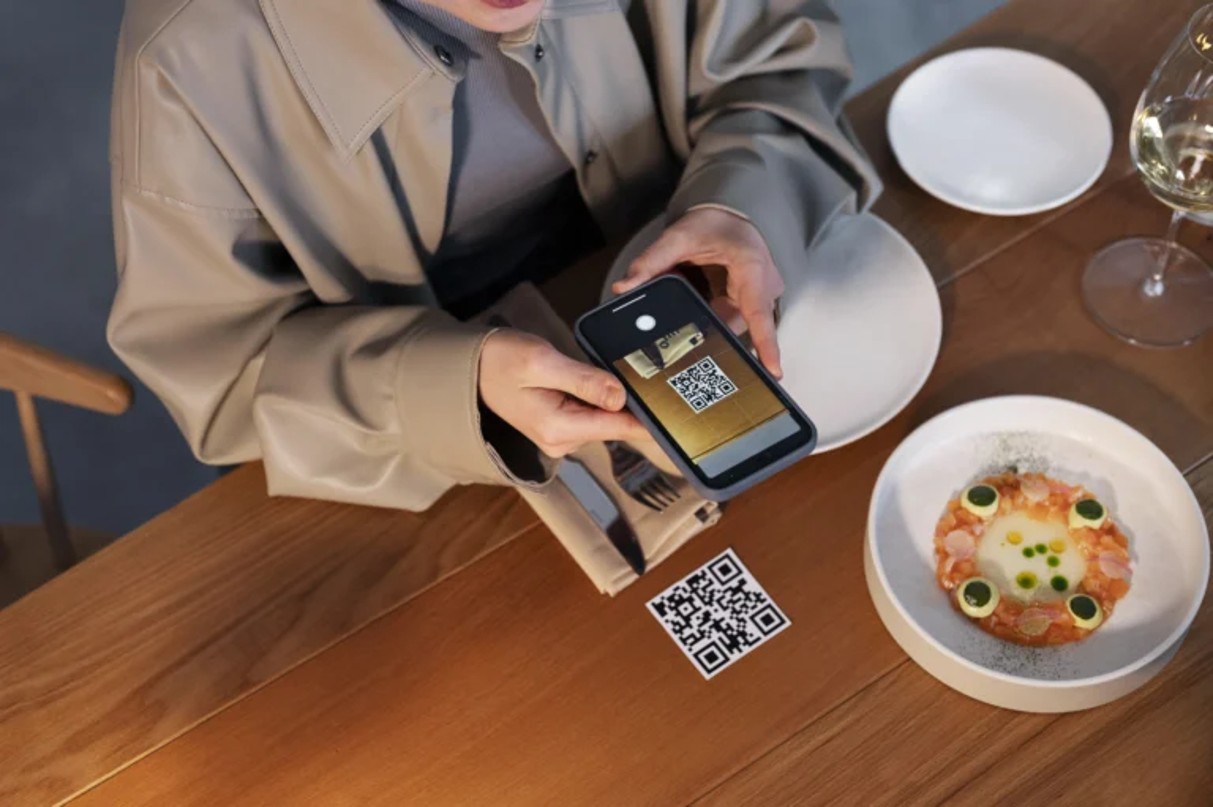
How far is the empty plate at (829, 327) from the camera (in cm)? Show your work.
Edges: (601, 301), (940, 301)
Physical size ≈ 22.5 cm
Apparent size = 940 − 601 = 339 px
Focal length ≈ 1680 px
Depth = focal length × physical size ÷ apparent size = 1680 × 22.5 ÷ 339 = 111.5 cm
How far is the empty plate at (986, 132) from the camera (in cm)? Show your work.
Edges: (887, 133), (1113, 133)
Physical size ≈ 16.1 cm
Apparent size = 1113 − 887 = 226 px
Depth = focal length × physical size ÷ apparent size = 1680 × 16.1 ÷ 226 = 119.7 cm
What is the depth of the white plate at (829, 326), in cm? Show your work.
Edges: (601, 301), (940, 301)
Physical size ≈ 22.5 cm
Apparent size = 940 − 601 = 339 px
Depth = focal length × physical size ÷ apparent size = 1680 × 22.5 ÷ 339 = 111.5 cm
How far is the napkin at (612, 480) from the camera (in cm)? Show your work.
Edges: (475, 318), (670, 555)
Physical size ≈ 19.8 cm
Apparent size = √((670 − 475)² + (555 − 318)²) = 307 px
Depth = focal length × physical size ÷ apparent size = 1680 × 19.8 ÷ 307 = 108.4 cm
